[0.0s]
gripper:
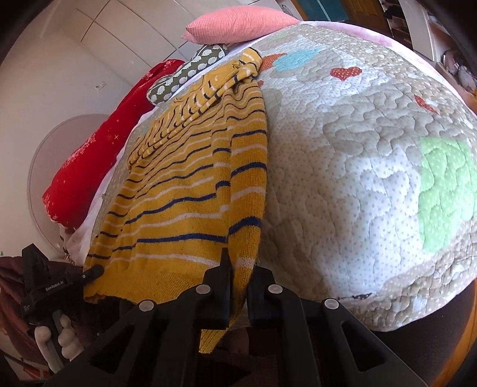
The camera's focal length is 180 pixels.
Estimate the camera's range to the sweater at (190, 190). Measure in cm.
19.2 centimetres
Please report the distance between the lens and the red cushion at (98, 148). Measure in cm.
67.4 centimetres
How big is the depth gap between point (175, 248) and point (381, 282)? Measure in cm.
8.7 centimetres
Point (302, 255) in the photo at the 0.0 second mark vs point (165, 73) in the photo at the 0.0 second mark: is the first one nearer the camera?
Yes
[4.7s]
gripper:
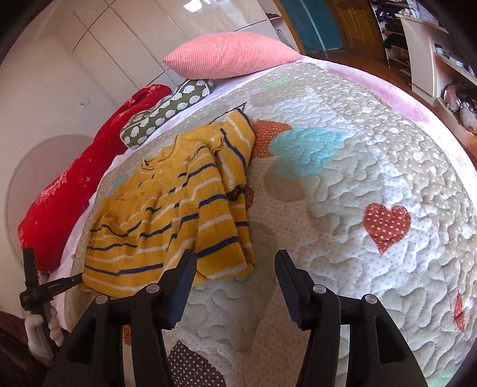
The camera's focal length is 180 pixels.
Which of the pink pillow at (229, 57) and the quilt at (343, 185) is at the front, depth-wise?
The quilt
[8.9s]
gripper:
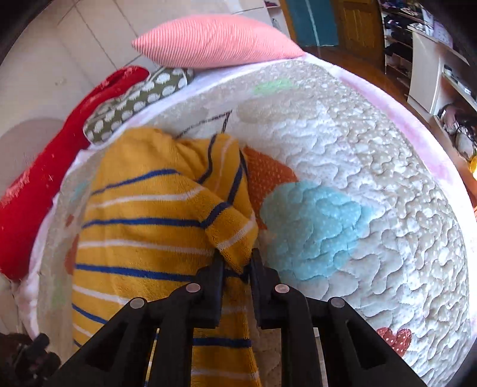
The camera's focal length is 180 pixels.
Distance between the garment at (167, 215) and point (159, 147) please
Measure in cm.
8.4 centimetres
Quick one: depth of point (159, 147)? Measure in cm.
16.9 centimetres
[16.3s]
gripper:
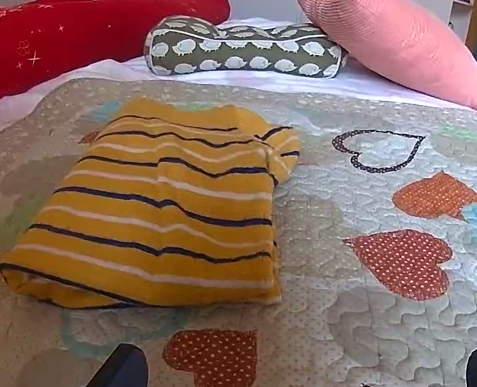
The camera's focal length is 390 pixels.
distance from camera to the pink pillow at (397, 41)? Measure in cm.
59.2 centimetres
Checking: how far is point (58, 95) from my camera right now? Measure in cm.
64.5 centimetres
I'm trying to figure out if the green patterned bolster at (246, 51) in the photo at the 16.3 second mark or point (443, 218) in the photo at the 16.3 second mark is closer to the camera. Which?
Point (443, 218) in the photo at the 16.3 second mark
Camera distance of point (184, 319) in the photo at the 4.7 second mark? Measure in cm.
14.7 centimetres
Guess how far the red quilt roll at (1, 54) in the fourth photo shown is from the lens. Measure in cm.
63.3 centimetres
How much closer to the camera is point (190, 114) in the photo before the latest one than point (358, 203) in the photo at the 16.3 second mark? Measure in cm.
6.3 centimetres
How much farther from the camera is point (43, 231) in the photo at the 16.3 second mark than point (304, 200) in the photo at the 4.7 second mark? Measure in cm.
10.0 centimetres
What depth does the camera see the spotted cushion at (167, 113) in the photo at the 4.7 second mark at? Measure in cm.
57.5 centimetres
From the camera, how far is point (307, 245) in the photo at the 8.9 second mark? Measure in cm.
13.0 centimetres
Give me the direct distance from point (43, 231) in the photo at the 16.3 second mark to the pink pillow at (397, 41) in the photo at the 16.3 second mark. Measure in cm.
60.3 centimetres
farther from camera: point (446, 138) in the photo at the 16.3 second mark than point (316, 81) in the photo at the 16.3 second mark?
No
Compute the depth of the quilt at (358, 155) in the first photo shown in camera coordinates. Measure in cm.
10.7 centimetres
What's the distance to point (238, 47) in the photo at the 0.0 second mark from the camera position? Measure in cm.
54.7 centimetres
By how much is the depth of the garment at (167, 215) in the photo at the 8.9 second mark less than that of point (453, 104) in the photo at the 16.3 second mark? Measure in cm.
55.7 centimetres
